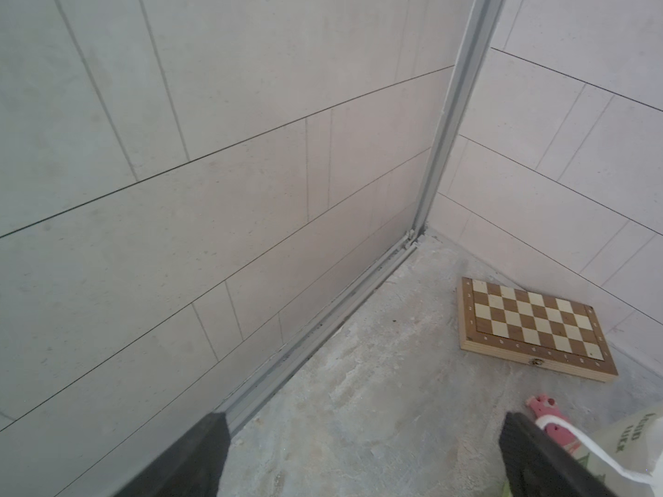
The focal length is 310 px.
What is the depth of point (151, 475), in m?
0.07
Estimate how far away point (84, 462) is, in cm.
29.9
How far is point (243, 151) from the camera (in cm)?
26.8
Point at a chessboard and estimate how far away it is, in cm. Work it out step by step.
Position in the image: (529, 327)
Edges: (459, 311), (607, 345)
Apparent span = sqrt((607 - 459)^2 + (345 - 311)^2) = 152 px
Actual span: about 24.7 cm
Depth = focal length * actual span / apparent span = 310 * 24.7 / 152 = 50.4 cm
